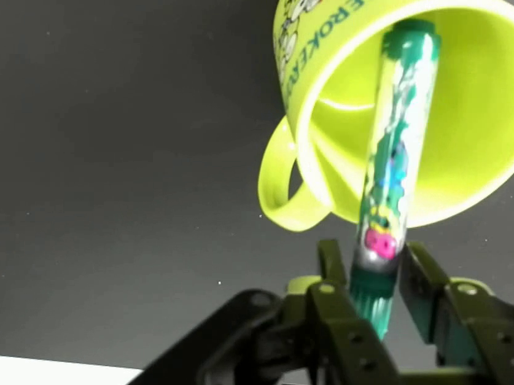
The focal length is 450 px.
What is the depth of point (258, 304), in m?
0.118
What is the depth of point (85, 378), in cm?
79.8
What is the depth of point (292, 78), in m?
0.156
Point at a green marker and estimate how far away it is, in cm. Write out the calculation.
Position in the image: (398, 136)
Endpoints: (366, 174), (415, 181)
Apparent size = sqrt((415 - 366)^2 + (181 - 174)^2) = 49 px
Actual size ≈ 1.7 cm
Distance = focal length * actual size / apparent size = 450 * 1.7 / 49 = 15.6 cm
